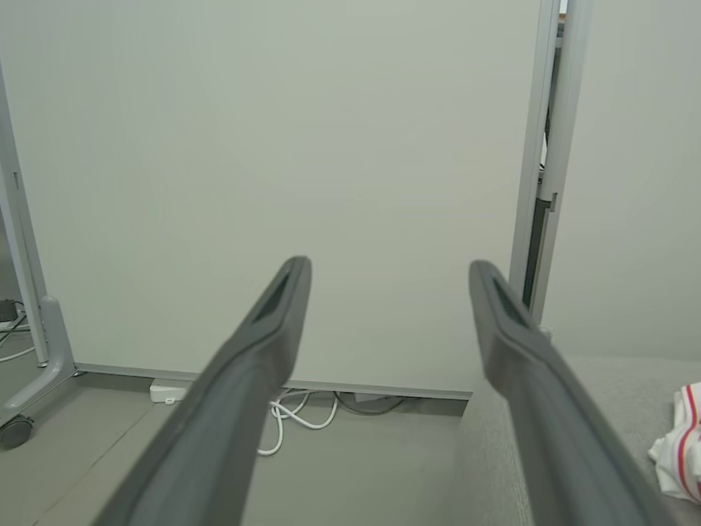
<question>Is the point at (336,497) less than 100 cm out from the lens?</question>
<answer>Yes.</answer>
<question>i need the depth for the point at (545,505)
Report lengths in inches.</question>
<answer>2.4 in.</answer>
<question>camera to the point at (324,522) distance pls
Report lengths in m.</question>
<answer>0.669 m.</answer>
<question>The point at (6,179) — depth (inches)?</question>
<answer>33.3 in.</answer>
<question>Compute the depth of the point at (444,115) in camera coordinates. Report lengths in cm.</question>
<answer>65.7 cm.</answer>
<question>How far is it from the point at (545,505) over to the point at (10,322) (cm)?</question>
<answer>163.2 cm.</answer>
